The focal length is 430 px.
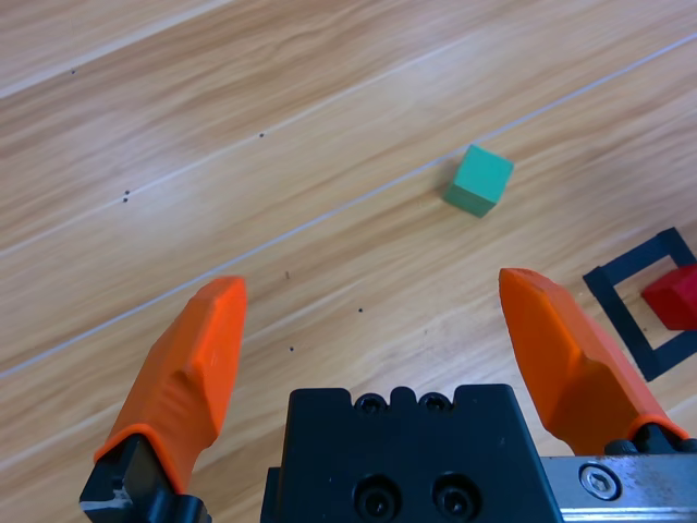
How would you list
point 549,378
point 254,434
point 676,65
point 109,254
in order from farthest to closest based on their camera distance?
point 676,65 > point 109,254 > point 254,434 > point 549,378

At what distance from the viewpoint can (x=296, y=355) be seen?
0.36 meters

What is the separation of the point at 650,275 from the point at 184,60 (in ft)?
1.57

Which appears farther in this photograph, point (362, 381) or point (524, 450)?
point (362, 381)

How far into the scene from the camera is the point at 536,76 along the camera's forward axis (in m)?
0.41

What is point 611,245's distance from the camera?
1.261ft

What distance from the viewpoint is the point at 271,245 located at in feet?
1.25

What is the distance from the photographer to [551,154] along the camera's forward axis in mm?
400

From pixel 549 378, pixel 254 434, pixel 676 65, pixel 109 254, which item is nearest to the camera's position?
pixel 549 378

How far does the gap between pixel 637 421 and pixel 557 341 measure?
0.082 feet

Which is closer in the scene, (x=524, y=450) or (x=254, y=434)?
(x=524, y=450)

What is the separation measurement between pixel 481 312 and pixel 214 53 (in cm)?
35.1

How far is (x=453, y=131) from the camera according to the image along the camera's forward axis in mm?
403

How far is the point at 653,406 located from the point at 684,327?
34.9 centimetres

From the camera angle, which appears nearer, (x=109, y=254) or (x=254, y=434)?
(x=254, y=434)

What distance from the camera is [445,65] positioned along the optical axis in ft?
1.36

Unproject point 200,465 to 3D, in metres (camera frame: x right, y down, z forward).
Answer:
(-0.118, 0.163, 0.344)

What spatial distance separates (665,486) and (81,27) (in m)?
0.54

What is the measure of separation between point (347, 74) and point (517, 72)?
166 millimetres

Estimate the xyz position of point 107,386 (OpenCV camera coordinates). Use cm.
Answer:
(-20.0, 10.1, 35.4)

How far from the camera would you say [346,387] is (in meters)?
0.36

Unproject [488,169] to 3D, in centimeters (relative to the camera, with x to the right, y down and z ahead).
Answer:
(11.6, -7.9, 35.3)

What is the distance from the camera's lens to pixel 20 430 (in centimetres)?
34.6
